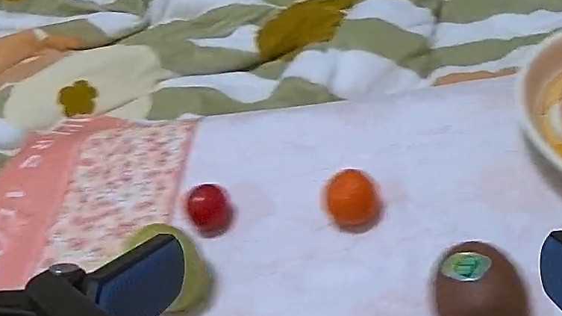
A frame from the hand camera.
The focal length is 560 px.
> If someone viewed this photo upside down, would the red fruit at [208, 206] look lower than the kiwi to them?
yes
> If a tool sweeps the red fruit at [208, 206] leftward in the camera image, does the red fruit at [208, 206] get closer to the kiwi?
no
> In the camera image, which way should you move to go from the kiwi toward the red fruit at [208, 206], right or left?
left
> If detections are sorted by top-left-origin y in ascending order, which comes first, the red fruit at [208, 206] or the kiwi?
the red fruit
